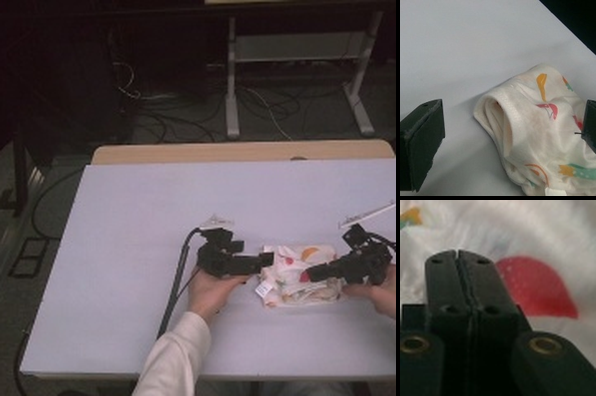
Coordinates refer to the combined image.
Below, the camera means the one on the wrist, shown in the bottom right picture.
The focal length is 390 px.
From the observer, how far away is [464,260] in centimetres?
10.1

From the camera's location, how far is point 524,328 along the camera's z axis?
0.277 feet

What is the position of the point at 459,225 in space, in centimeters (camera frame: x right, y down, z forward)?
(-1.4, -2.6, 13.5)

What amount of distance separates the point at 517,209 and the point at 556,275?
0.025 metres

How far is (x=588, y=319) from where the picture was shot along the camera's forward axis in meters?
0.129

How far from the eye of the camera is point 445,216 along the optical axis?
132 mm

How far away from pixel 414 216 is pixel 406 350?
83mm

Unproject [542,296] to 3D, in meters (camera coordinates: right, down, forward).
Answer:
(0.014, -0.001, 0.131)

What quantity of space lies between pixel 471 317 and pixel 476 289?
1.1cm

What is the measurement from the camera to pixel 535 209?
0.431ft

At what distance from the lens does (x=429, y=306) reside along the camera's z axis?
7.9cm

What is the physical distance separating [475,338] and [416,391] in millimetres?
21

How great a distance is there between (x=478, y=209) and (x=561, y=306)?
4.3 cm

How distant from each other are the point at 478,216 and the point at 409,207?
3.1cm

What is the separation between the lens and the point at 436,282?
0.290 ft

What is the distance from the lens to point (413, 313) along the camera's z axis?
8.9 cm

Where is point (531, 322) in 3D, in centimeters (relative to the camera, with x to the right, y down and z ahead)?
(1.0, 0.7, 12.7)

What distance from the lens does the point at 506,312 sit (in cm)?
7.8
